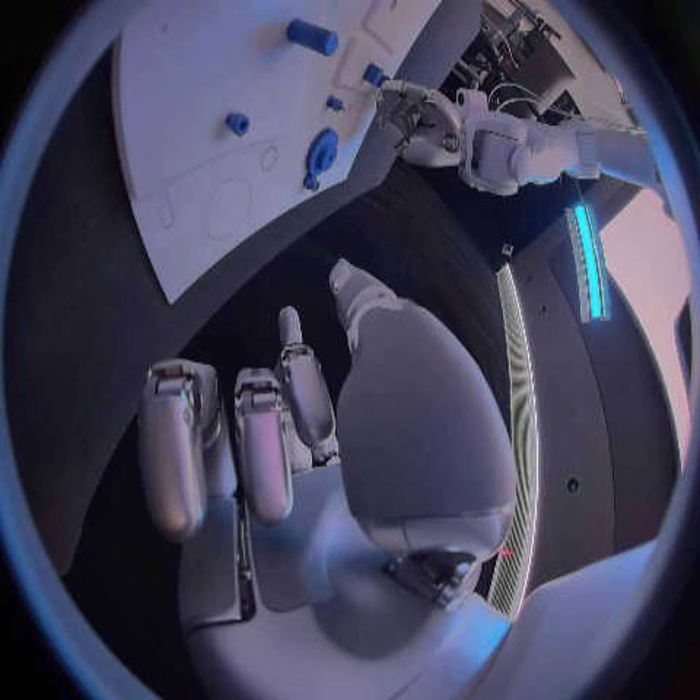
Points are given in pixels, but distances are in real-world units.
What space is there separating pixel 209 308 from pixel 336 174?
30.5cm

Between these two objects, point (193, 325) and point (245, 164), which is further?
point (193, 325)

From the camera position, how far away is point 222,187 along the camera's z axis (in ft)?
0.459

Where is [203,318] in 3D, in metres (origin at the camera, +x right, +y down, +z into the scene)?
(-0.213, -0.037, 0.252)

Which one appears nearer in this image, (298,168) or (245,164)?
(245,164)

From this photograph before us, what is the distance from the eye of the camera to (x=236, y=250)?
23.7cm

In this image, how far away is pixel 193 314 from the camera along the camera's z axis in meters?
0.226

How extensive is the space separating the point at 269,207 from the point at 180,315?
16.5 cm

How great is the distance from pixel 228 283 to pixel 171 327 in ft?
0.339

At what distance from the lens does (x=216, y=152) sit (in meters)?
0.108

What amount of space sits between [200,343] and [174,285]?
12.8 cm

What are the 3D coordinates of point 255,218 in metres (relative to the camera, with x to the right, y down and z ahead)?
(-0.115, -0.137, 0.220)

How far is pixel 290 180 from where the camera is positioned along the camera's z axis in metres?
0.227

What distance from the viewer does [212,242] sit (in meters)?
0.175

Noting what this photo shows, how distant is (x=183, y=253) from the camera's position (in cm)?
14.4

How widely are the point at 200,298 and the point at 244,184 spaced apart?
0.459 feet

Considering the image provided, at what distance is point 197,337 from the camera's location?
0.261m

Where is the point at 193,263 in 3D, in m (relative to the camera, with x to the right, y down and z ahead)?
(-0.161, -0.073, 0.166)

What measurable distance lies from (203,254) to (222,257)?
49 mm

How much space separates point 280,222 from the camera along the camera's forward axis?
0.298 metres

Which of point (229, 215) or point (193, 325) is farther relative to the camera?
point (193, 325)
